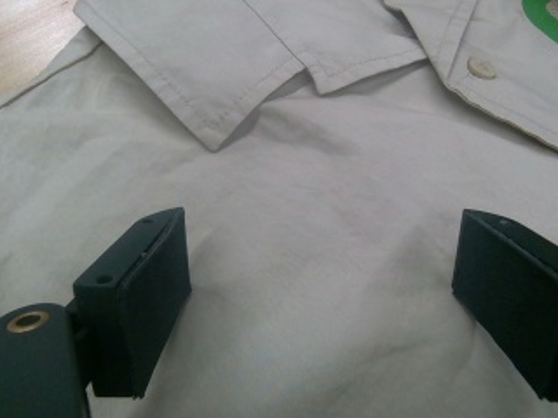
Tell me which of the collar at column 267, row 60 and the spot at pixel column 517, row 317 is more distant from the lens. Tell me briefly. Answer: The collar at column 267, row 60 is the more distant one.
Say the depth of the spot at pixel column 88, row 49. I need it in inches. Tell me briefly. Answer: It's 5.7 inches away.
Estimate how far from the lens the spot at pixel column 553, row 216 is. I need it in inches. Tell me briefly. Answer: Approximately 4.0 inches.
